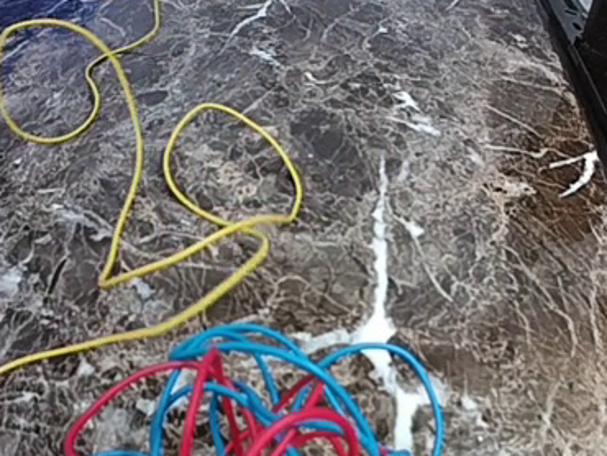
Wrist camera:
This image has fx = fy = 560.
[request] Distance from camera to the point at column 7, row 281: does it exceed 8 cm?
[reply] Yes.
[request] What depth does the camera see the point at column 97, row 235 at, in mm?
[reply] 208
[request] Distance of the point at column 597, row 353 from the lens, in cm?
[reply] 18.2
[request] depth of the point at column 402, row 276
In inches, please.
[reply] 8.0
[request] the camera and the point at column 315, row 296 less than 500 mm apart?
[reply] Yes.
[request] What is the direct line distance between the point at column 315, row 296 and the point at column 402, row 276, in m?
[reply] 0.034
